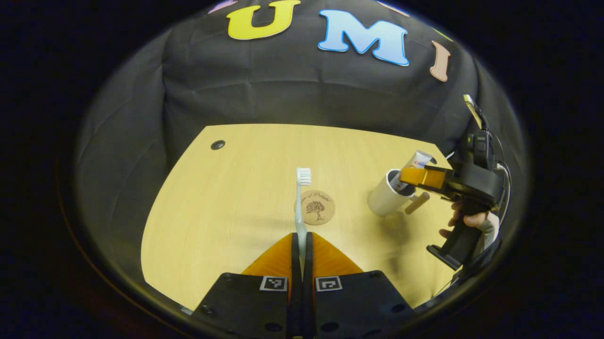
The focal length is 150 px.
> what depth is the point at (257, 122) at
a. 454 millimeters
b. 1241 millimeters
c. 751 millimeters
c
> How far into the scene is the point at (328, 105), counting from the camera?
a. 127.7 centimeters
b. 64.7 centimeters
b
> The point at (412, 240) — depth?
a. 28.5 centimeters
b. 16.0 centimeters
a
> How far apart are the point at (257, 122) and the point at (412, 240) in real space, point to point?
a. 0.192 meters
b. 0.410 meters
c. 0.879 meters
c
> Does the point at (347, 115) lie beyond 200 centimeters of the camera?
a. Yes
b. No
b
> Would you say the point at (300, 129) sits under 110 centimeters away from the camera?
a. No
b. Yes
b
